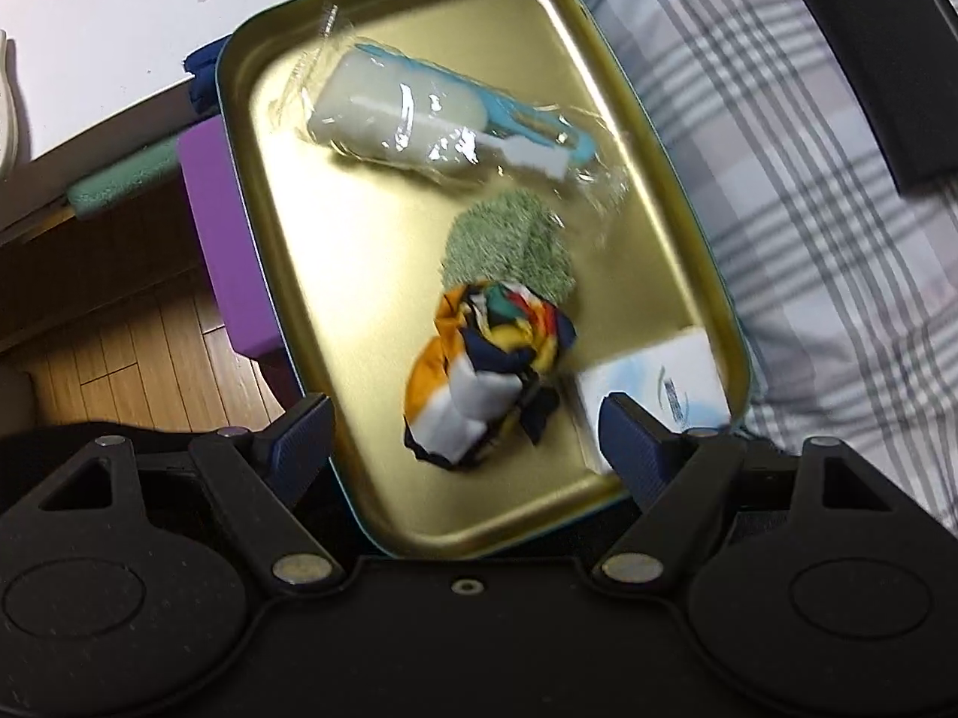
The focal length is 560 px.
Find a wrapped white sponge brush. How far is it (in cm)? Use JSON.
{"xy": [419, 121], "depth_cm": 25.7}
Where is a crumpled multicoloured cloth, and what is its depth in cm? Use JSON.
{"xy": [486, 376], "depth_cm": 18.5}
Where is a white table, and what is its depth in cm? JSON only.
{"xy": [88, 31], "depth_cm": 33.1}
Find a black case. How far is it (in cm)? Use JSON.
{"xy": [894, 54], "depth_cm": 19.8}
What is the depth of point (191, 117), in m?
0.352
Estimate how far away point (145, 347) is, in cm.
55.2
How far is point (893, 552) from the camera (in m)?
0.051
